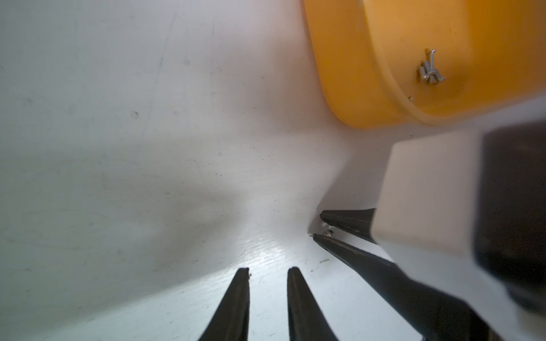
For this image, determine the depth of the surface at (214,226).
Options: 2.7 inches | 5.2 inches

5.2 inches

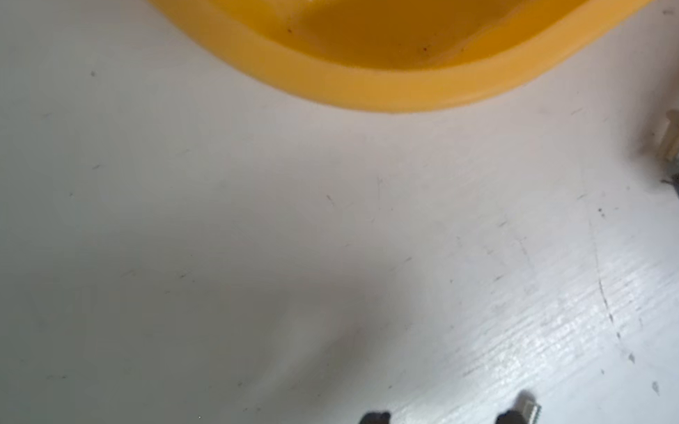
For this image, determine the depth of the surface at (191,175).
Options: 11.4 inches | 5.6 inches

5.6 inches

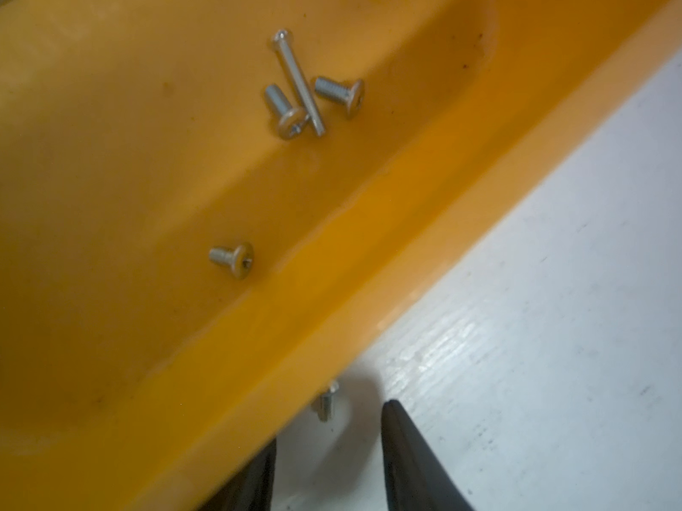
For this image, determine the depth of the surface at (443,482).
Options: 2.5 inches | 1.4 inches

2.5 inches

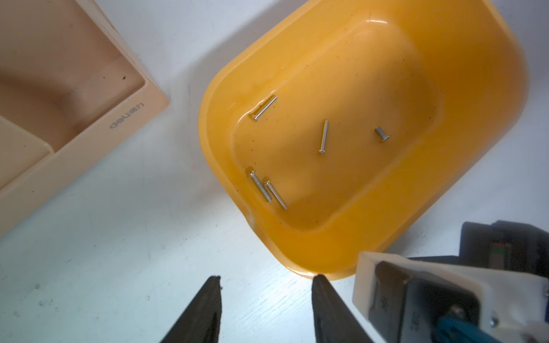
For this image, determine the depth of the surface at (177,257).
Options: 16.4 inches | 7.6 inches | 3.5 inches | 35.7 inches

7.6 inches

